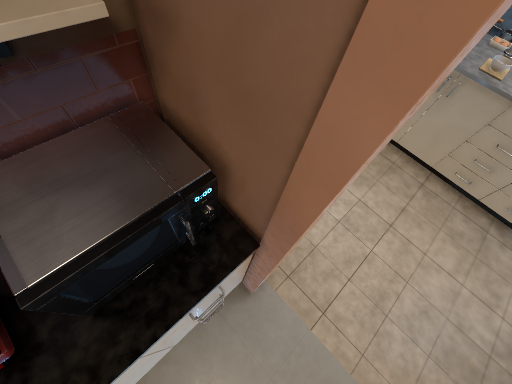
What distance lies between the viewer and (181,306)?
0.744 meters

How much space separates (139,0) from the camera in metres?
0.566

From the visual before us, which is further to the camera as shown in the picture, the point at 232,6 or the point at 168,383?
the point at 168,383

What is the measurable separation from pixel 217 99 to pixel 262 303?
1.437m

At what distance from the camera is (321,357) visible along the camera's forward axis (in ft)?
4.888

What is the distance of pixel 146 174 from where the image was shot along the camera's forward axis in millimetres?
636

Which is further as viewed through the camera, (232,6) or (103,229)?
(103,229)

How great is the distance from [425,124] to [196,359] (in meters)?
2.600

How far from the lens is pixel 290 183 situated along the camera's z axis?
516mm

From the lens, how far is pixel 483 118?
182.7cm

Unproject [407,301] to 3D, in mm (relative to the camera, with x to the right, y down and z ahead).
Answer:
(1116, 807, 1733)

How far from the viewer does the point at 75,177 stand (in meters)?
0.605

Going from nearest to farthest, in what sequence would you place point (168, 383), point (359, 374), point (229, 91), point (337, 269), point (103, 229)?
point (229, 91) → point (103, 229) → point (168, 383) → point (359, 374) → point (337, 269)

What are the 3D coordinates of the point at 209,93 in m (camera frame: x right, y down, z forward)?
(-0.113, -0.240, 0.573)

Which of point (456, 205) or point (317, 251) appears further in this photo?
point (456, 205)

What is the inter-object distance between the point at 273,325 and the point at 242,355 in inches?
10.07

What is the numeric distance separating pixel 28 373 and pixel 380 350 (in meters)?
1.790

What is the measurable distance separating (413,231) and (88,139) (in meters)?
2.347

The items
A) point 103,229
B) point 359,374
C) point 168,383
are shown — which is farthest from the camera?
point 359,374

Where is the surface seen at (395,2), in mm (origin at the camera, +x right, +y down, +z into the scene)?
(130, -177, 219)

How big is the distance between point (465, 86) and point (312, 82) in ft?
7.209

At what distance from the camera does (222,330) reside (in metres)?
1.496

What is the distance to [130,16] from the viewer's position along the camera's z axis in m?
0.615
